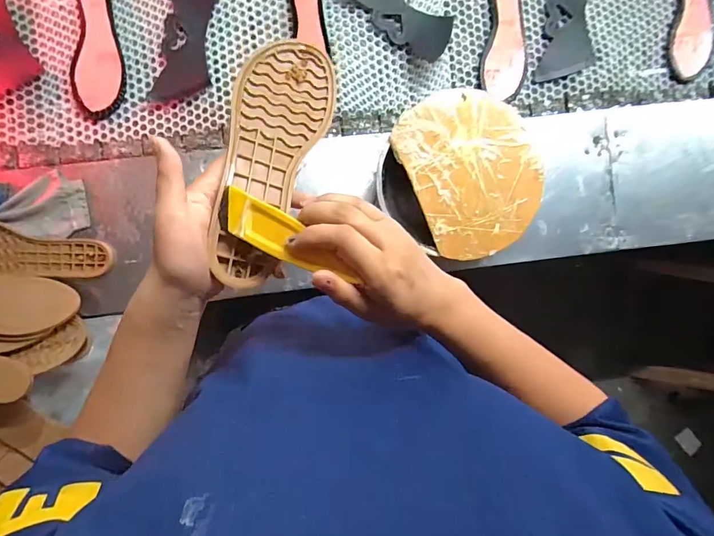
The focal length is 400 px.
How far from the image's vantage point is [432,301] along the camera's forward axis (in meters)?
0.31

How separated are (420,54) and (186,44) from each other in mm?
385

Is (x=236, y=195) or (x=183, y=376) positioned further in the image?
(x=183, y=376)

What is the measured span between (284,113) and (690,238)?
2.363ft

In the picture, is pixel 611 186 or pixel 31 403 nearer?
pixel 31 403

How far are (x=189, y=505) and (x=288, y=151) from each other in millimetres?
269

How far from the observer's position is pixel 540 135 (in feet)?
2.25

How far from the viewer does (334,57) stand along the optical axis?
0.65 metres

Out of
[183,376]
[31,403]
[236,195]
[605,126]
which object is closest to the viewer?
[236,195]

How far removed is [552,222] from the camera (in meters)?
0.69

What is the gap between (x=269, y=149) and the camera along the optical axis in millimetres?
338

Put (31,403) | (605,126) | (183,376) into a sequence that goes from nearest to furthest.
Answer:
1. (183,376)
2. (31,403)
3. (605,126)

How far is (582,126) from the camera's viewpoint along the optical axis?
702mm

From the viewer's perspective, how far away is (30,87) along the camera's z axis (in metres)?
0.61

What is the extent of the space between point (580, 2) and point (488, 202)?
0.42m

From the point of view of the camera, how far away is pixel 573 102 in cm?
71.3

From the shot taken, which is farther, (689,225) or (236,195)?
(689,225)

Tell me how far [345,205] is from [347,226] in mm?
17

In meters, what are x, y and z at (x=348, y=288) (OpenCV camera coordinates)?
(-0.006, 0.014, 0.277)

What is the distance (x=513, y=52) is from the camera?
0.70 metres

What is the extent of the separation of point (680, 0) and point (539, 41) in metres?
0.27

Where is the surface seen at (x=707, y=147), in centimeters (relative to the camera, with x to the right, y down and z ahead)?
(60.4, -20.9, 72.5)

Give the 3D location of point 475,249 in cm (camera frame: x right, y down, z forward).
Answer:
(17.5, -2.8, 60.5)
